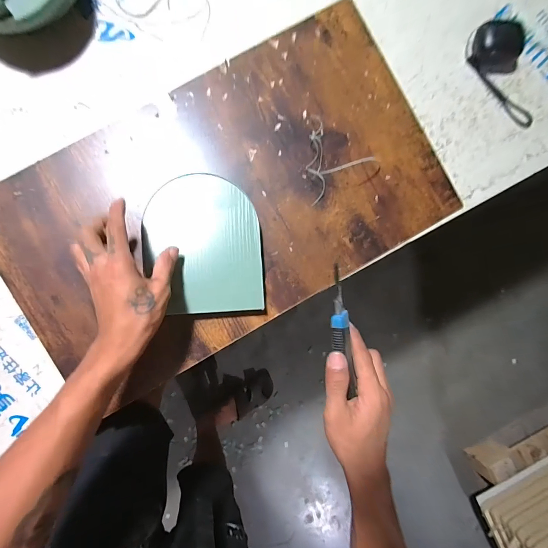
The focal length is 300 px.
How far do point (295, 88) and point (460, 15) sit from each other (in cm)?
26.0

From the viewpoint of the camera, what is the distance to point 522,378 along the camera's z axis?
135.5 cm

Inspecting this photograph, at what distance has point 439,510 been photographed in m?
1.32

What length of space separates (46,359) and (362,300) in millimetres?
1143

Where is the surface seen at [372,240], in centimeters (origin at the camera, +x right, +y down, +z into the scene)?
(13.1, -4.3, 42.6)

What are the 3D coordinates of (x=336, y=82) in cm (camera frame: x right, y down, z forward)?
(8.1, -25.1, 43.4)

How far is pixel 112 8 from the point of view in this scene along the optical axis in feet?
1.32

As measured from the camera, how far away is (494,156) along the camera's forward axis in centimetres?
46.0

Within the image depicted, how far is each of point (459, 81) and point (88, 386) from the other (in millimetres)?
595

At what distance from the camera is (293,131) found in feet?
1.38

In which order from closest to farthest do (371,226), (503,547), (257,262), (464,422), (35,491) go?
(35,491), (257,262), (371,226), (503,547), (464,422)

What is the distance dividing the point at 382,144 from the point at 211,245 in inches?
10.48

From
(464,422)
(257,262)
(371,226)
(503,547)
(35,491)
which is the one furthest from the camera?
(464,422)

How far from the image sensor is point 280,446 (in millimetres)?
1206

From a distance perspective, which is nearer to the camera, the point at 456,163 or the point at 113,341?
the point at 113,341

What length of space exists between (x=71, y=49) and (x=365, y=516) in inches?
25.14

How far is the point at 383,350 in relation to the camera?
1.32 m

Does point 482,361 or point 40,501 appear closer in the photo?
point 40,501

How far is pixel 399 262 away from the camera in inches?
52.95

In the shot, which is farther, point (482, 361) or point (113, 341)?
point (482, 361)

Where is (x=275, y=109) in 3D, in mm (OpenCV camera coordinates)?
(1, -213, 420)

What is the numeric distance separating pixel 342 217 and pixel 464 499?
157.1 centimetres

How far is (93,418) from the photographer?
0.27 meters
